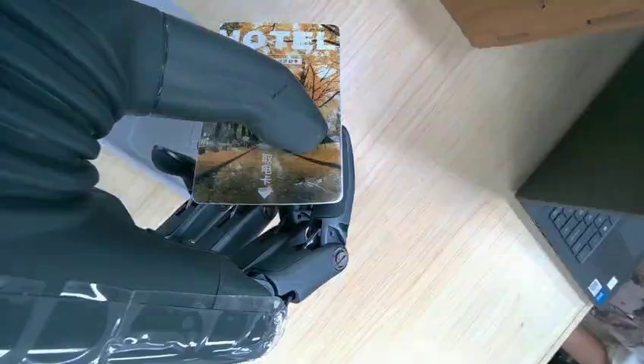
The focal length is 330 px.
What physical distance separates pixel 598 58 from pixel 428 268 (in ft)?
0.911

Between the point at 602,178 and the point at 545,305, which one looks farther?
the point at 545,305

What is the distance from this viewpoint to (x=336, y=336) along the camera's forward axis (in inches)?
12.08

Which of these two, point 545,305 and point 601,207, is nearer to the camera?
point 601,207

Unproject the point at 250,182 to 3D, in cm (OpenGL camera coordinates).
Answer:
(-2.6, 0.1, -11.8)

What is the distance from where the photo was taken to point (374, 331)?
323 millimetres

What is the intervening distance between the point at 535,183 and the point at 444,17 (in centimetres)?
18.7

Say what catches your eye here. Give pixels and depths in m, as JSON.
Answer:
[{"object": "grey sensor", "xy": [145, 136], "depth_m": 0.209}, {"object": "card", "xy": [282, 162], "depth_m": 0.119}]

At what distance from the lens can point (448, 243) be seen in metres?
0.327

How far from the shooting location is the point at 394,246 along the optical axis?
0.995 ft

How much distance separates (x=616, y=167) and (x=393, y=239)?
186 mm

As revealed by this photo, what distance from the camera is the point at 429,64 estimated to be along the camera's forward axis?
0.874 feet

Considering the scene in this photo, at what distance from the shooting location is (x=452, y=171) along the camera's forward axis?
30.3cm

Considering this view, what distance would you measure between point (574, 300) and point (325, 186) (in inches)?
18.96

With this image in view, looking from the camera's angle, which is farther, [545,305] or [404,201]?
[545,305]

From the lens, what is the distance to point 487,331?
0.386 meters

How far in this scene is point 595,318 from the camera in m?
0.650

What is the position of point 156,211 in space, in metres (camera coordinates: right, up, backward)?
(-0.114, -0.019, -0.223)
